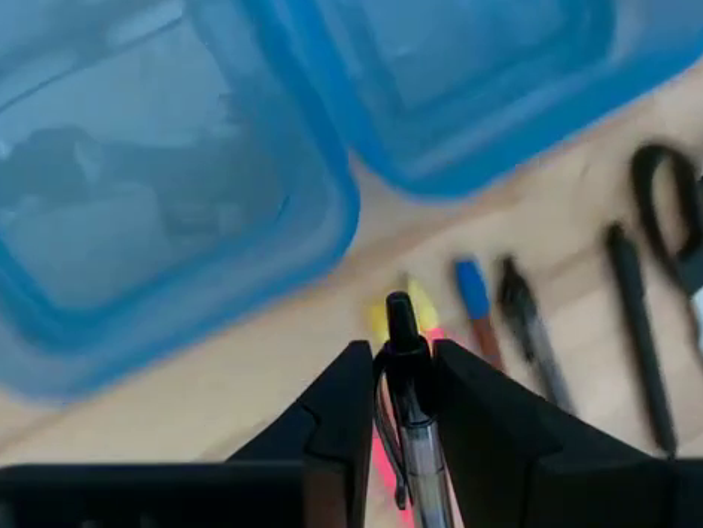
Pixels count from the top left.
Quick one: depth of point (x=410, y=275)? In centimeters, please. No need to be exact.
About 21 centimeters.
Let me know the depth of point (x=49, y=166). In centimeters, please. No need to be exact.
16 centimeters.
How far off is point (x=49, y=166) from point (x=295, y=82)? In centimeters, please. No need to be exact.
Approximately 9 centimeters.
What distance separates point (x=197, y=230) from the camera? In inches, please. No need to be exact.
Looks like 7 inches.
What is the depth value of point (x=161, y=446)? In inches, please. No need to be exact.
Estimated at 8 inches.
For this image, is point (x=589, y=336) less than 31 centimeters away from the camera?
yep
